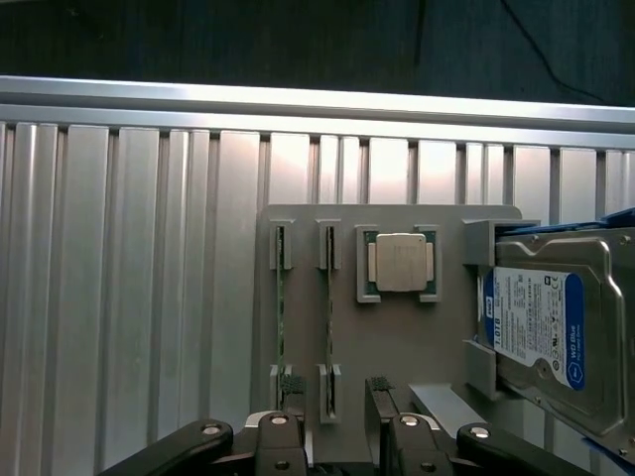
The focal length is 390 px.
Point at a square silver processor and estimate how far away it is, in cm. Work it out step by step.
Pixel: (401, 263)
Edge pixels: (401, 233), (401, 291)
Apparent size = 291 − 233 = 58 px
Physical size ≈ 4.3 cm
Depth = focal length × physical size ÷ apparent size = 390 × 4.3 ÷ 58 = 28.9 cm
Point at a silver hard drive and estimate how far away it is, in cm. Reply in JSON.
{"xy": [540, 317], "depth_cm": 22.3}
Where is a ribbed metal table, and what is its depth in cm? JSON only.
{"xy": [148, 297], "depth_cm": 30.4}
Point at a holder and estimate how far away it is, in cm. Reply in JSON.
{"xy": [397, 337], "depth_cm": 30.4}
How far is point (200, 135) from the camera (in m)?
0.310
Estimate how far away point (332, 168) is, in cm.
31.4
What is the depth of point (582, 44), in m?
1.249
